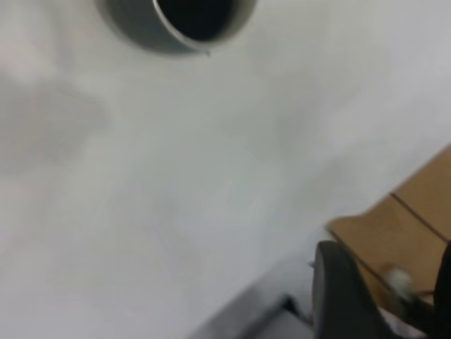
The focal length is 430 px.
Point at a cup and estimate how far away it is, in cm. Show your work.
Location: (141, 29)
Endpoints: (109, 27), (242, 27)
Span in the image = 242 − 109 = 133 px
True span ≈ 10.6 cm
Distance = focal length × true span ÷ span in the image = 430 × 10.6 ÷ 133 = 34.3 cm
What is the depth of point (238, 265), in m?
0.474
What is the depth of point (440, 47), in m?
0.548
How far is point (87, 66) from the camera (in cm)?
34.5
